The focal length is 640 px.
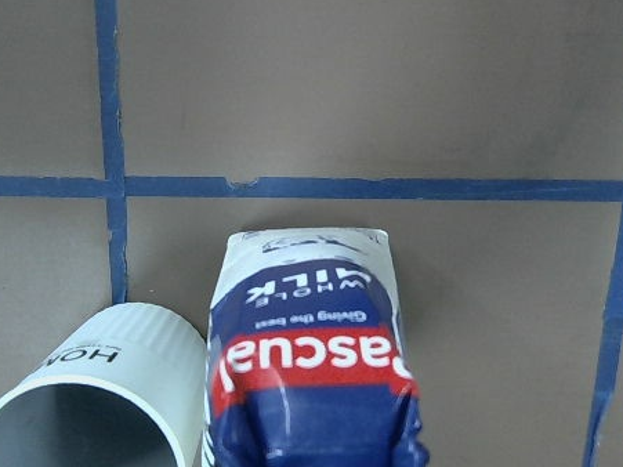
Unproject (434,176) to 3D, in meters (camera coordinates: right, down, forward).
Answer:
(0.057, -0.027, 0.306)

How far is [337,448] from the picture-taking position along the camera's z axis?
0.448 feet

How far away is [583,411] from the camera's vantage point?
331 mm

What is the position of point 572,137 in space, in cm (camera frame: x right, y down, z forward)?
(11.8, -4.3, 30.1)

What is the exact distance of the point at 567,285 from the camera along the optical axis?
0.316 m

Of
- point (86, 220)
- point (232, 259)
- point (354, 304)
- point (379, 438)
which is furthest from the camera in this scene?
point (86, 220)

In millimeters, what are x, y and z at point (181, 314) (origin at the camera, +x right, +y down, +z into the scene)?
(-66, 41, 323)

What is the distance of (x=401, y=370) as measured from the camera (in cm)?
14.4

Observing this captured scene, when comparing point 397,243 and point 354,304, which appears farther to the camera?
point 397,243

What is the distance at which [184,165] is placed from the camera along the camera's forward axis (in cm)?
30.6

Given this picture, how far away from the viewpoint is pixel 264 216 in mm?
311

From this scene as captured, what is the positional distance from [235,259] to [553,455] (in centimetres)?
20.6

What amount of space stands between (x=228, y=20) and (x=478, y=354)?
200 millimetres

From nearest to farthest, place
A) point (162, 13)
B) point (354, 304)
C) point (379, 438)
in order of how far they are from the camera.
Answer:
point (379, 438) → point (354, 304) → point (162, 13)

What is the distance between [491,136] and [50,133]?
8.15 inches

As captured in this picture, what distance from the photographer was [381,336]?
0.152 meters

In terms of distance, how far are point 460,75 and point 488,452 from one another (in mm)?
191

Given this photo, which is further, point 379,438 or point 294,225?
point 294,225

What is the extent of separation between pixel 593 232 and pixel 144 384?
0.216 m

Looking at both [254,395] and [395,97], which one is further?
[395,97]

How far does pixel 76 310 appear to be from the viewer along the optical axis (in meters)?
0.323

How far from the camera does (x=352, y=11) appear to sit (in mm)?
291

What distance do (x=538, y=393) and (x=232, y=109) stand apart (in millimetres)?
206
